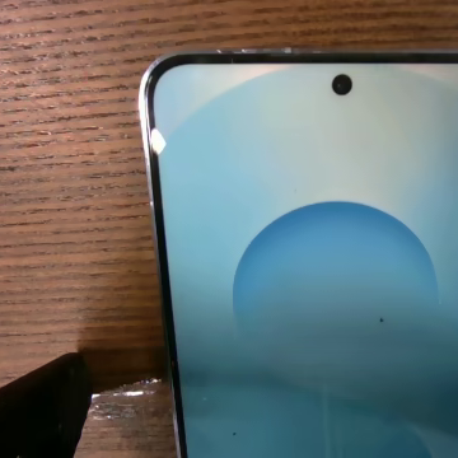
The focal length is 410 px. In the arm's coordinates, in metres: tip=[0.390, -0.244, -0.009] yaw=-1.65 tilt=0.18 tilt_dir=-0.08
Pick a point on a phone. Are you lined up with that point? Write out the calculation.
Phone: at (344, 280)
Spot straight below the gripper: (287, 376)
Offset right in the picture ≈ 0.011 m
Offset up in the picture ≈ 0.026 m
Picture right, in the arm's axes = (cos(yaw), sin(yaw)) = (cos(-1.65), sin(-1.65)) = (-0.079, -0.997)
Picture up, in the arm's axes = (-sin(yaw), cos(yaw)) = (0.997, -0.079)
Move = offset right * picture right + offset up * picture up = 0.011 * (-0.079, -0.997) + 0.026 * (0.997, -0.079) = (0.025, -0.013) m
New position = tip + move = (0.390, -0.244) + (0.025, -0.013) = (0.415, -0.257) m
Length of the move = sqrt(0.025^2 + (-0.013)^2) = 0.028 m
Lined up (within 0.02 m)? 0.028 >= 0.02, so no
